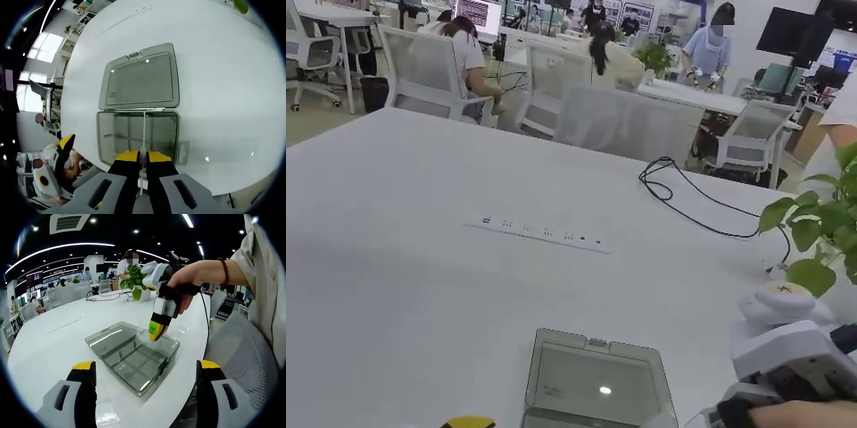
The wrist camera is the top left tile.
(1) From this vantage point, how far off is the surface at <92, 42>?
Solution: The depth of the surface at <92, 42> is 13.6in.
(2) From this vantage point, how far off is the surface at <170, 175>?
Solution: The depth of the surface at <170, 175> is 2.4in.
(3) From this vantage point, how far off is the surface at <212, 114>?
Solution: The depth of the surface at <212, 114> is 4.9in.
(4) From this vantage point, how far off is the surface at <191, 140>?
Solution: The depth of the surface at <191, 140> is 5.5in.
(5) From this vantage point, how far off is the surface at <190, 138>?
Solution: The depth of the surface at <190, 138> is 5.6in.
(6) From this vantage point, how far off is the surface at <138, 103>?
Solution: The depth of the surface at <138, 103> is 6.2in.
